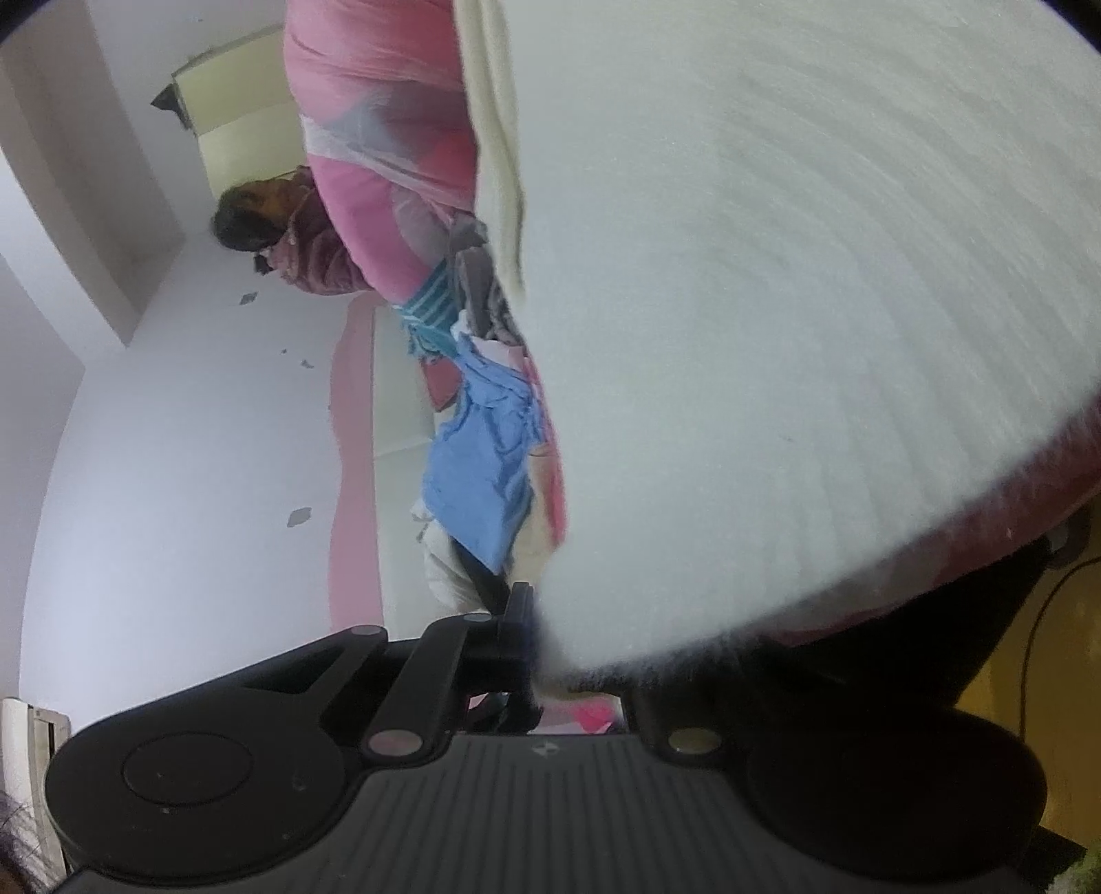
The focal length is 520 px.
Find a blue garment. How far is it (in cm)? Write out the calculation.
Position in the image: (475, 488)
Endpoints: (463, 546), (507, 368)
Apparent size = √((507 − 463)² + (546 − 368)²) = 183 px
True size ≈ 23.1 cm
Distance = focal length × true size / apparent size = 520 × 23.1 / 183 = 65.6 cm
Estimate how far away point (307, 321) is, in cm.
176.8
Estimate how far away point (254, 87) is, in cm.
141.0
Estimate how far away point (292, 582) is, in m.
1.274
